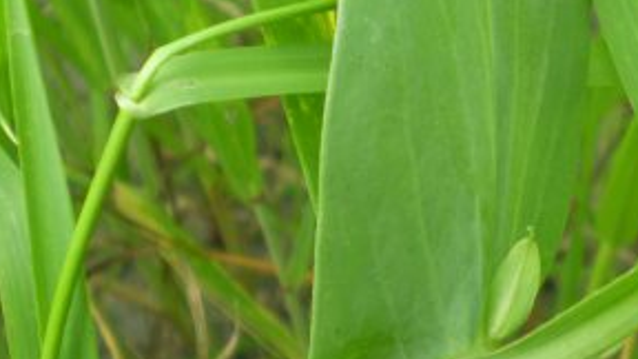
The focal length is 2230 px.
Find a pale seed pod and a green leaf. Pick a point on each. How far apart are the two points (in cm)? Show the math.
Pale seed pod: at (515, 289), depth ≈ 28.9 cm
Green leaf: at (47, 202), depth ≈ 30.0 cm
Offset in the image plane ≈ 6.4 cm
Depth offset = 30.0 - 28.9 = 1.1 cm
Distance = √(offset in the image plane² + depth offset²) = √(6.4² + 1.1²) = 6.5 cm
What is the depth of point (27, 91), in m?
0.296
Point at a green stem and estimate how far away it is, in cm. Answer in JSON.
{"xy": [71, 284], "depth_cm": 28.8}
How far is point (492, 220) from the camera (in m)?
0.291
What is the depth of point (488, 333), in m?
0.292
